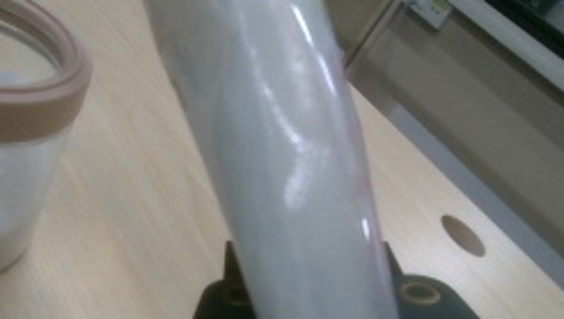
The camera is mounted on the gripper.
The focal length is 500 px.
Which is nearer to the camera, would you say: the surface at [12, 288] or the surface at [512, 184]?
The surface at [12, 288]
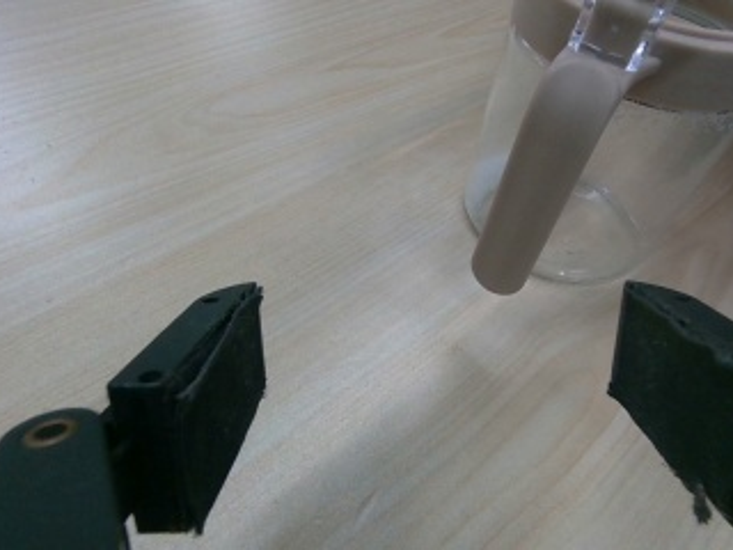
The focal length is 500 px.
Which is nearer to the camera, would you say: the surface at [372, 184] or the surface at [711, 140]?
The surface at [711, 140]
